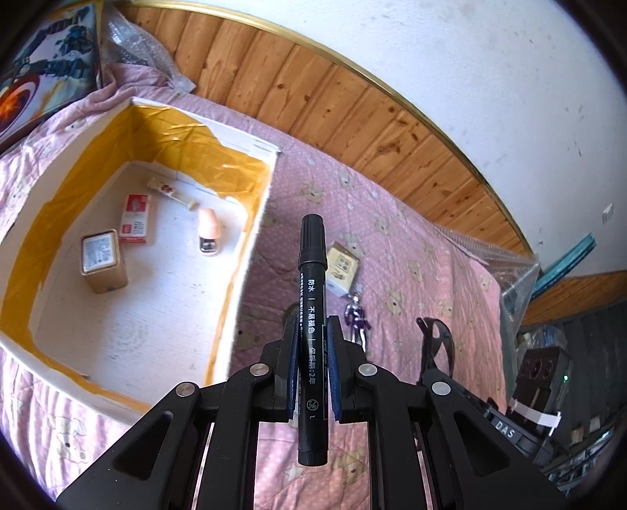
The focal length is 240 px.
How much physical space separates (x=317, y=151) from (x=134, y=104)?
0.426 meters

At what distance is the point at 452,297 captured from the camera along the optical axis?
20.35 inches

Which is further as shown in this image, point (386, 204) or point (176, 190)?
point (386, 204)

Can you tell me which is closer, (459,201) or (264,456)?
(264,456)

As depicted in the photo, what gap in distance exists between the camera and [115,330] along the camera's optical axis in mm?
189

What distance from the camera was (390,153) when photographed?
54.3 cm

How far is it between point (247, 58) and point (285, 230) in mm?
409

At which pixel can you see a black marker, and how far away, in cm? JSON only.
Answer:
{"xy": [312, 314], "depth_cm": 11.6}

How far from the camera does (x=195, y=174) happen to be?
0.310 metres

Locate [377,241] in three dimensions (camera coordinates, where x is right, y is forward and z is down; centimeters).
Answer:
(14.1, 49.3, -3.8)

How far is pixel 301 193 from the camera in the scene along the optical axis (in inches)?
17.44

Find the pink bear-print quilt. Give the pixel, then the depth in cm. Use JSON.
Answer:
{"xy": [411, 282], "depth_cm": 49.0}

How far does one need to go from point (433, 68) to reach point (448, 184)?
329mm

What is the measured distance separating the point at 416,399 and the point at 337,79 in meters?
0.556

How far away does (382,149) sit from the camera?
1.761ft

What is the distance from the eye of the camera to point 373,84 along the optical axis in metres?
0.410

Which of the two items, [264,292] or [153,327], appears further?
[264,292]

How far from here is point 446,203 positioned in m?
0.626

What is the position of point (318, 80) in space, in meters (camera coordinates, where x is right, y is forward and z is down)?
(0.018, 0.419, -0.390)
